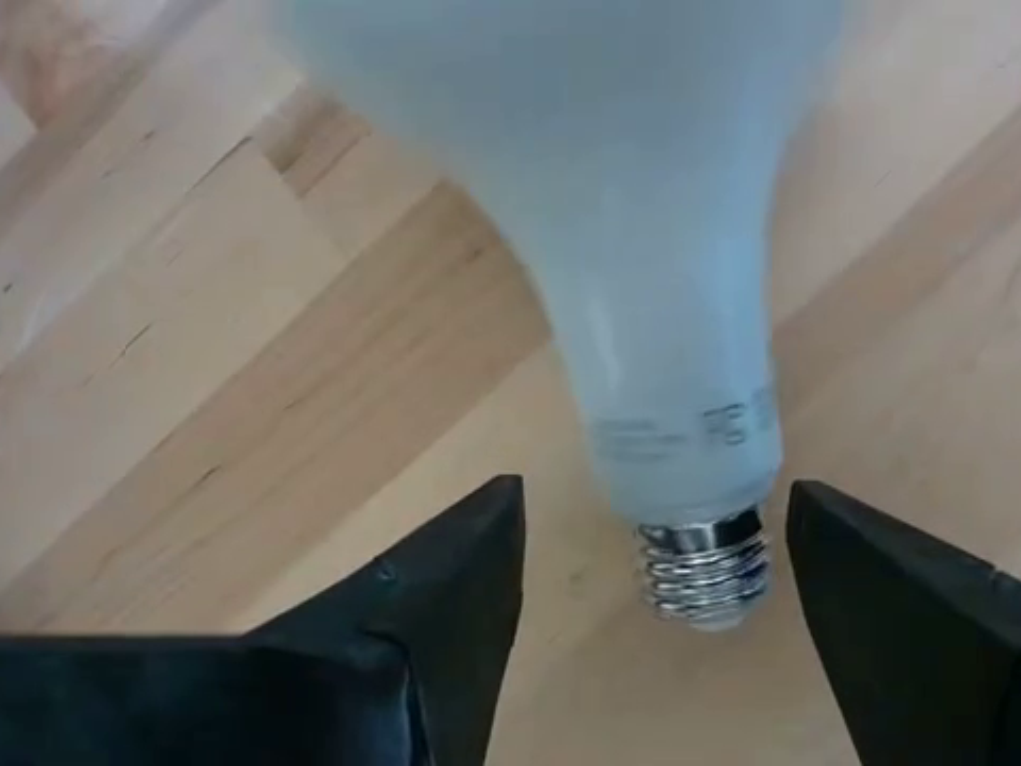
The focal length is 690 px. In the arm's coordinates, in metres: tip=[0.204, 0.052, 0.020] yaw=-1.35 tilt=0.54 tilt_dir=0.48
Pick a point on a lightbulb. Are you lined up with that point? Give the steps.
Lightbulb: pixel (622, 277)
Where the gripper would land: (638, 509)
Offset right in the image ≈ -0.002 m
Offset up in the image ≈ 0.037 m
Image right, in the arm's axes = (cos(yaw), sin(yaw)) = (cos(-1.35), sin(-1.35)) = (0.219, -0.976)
Image up, in the arm's axes = (-sin(yaw), cos(yaw)) = (0.976, 0.219)
Move = offset right × image right + offset up × image up = -0.002 × (0.219, -0.976) + 0.037 × (0.976, 0.219) = (0.036, 0.010) m
Goal = tip + move = (0.204, 0.052) + (0.036, 0.010) = (0.240, 0.062) m
Distance to move = √(0.036² + 0.010²) = 0.037 m
Lined up (within 0.02 m)? 0.037 ≥ 0.02, so no
